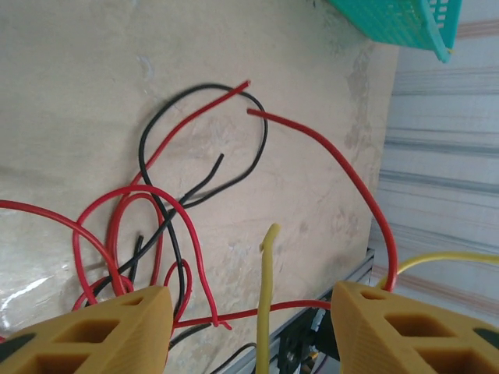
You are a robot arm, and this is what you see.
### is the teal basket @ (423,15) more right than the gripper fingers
yep

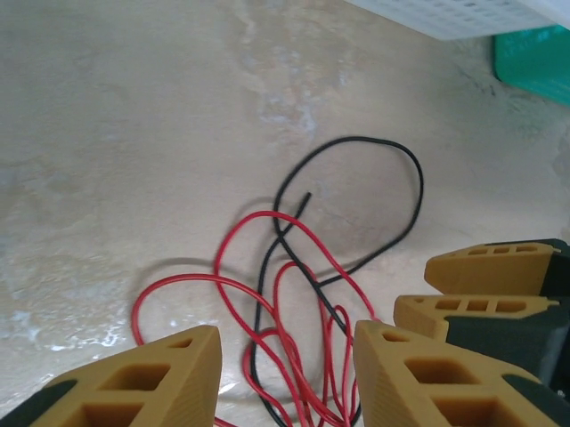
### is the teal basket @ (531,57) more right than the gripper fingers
yep

